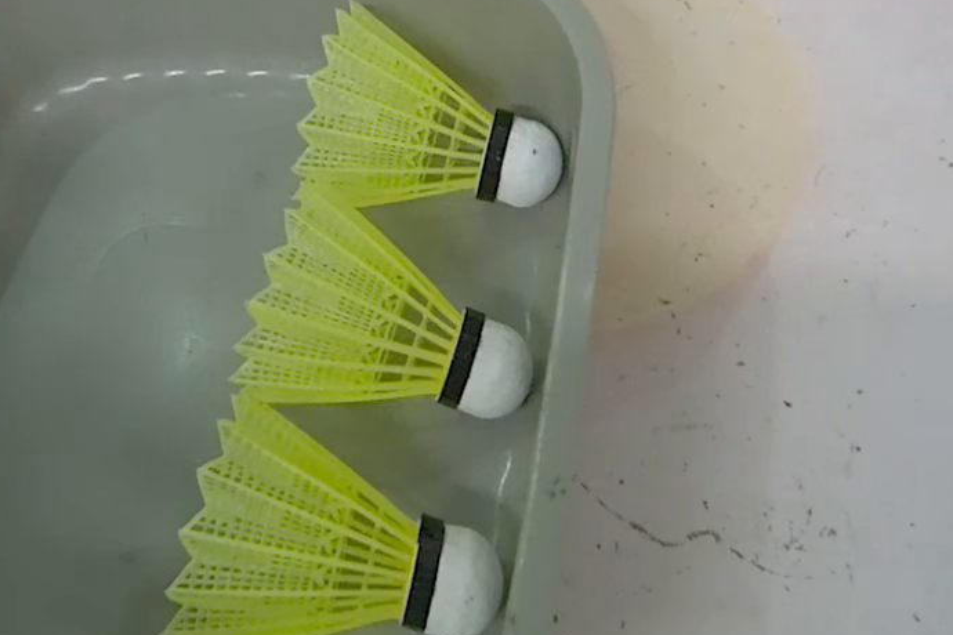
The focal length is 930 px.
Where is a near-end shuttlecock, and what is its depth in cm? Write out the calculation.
Position in the image: (405, 138)
Edge pixels: (311, 78), (501, 202)
Size in the image = sqrt((501 - 311)^2 + (202 - 78)^2) = 227 px
Real size ≈ 6.7 cm
Distance from the camera = focal length * real size / size in the image = 930 * 6.7 / 227 = 27.4 cm
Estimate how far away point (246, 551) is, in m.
0.214
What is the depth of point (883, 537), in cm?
23.7
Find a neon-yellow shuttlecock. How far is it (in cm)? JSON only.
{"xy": [312, 558], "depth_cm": 21.9}
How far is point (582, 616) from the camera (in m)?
0.243
